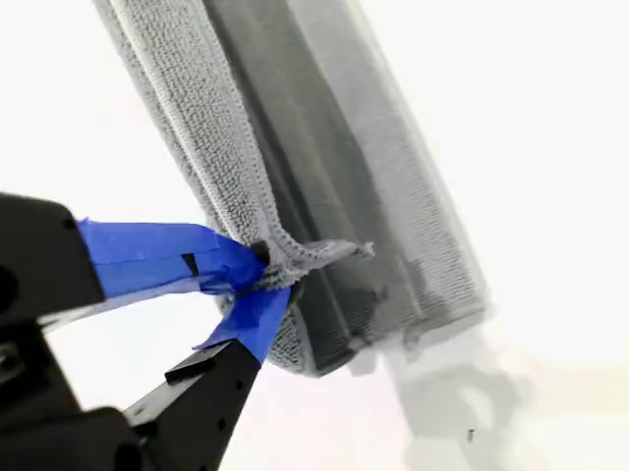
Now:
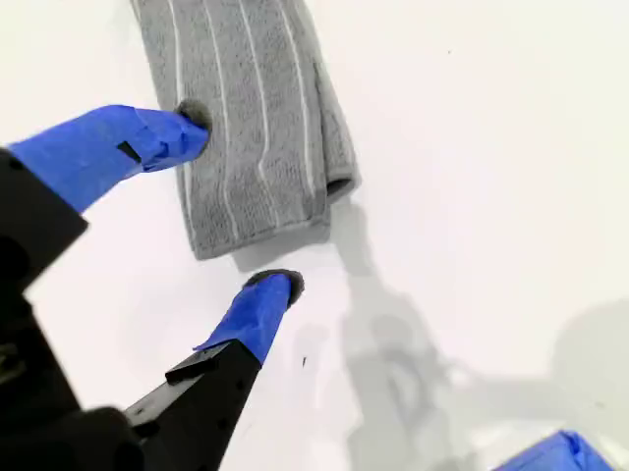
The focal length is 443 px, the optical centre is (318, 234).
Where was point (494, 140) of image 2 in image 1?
out of view
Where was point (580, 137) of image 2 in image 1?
out of view
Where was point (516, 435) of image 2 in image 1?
out of view
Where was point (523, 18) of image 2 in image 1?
out of view
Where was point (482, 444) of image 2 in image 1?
out of view
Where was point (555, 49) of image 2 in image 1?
out of view
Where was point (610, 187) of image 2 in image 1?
out of view
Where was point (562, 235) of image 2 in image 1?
out of view
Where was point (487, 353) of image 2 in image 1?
out of view
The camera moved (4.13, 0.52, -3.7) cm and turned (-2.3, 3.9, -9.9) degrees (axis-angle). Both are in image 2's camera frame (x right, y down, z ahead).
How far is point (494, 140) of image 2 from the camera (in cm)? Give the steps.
Match in image 1: out of view, so can't triangulate
Estimated depth ~ 16.7 cm
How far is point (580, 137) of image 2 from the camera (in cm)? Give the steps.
Match in image 1: out of view, so can't triangulate
Estimated depth ~ 15.5 cm
